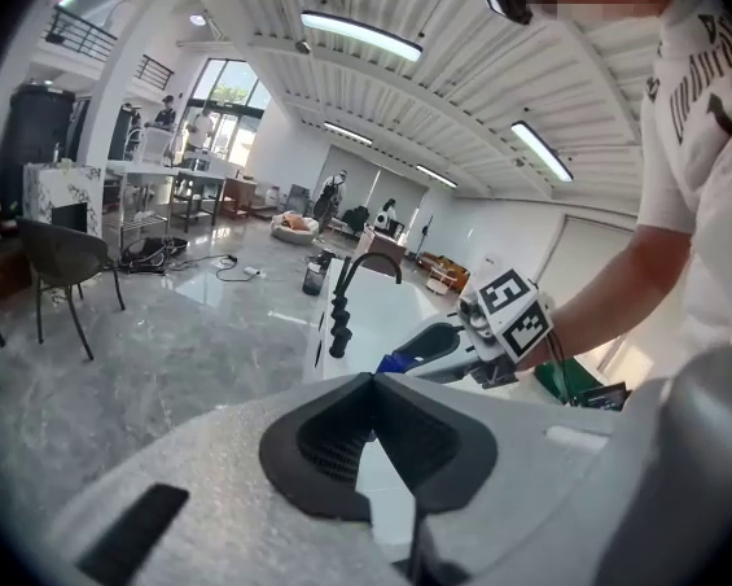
Pixel x=249, y=346 or pixel x=446, y=331, farther from camera? Answer in a sentence.
Depth comparison of pixel x=249, y=346 and pixel x=446, y=331: the farther is pixel x=249, y=346.

What distance is there between pixel x=516, y=232 and pixel x=500, y=280? Answer in a sentence.
The distance from pixel x=516, y=232 to pixel x=500, y=280 is 4.91 metres.

At what distance from the camera does pixel x=232, y=285 appear? Answer in a sentence.
The range from the camera to pixel x=232, y=285 is 1.59 metres.

Based on this photo, what's the distance between pixel x=518, y=228 and pixel x=232, y=285? Tell me briefly.
Straight-line distance, pixel x=518, y=228 to pixel x=232, y=285: 5.26 metres.

What distance separates pixel x=527, y=206 from the camera? Answer in a sentence.
The camera is separated from pixel x=527, y=206 by 3.39 metres.

Pixel x=516, y=232: less than 6 metres from camera?
Yes.

Check: pixel x=500, y=280 nearer than 0.5 metres to camera?
Yes.

Using depth, how far is pixel x=527, y=206 from pixel x=446, y=331? Answer in a sentence.
The segment joining pixel x=527, y=206 and pixel x=446, y=331 has a length of 5.12 metres.

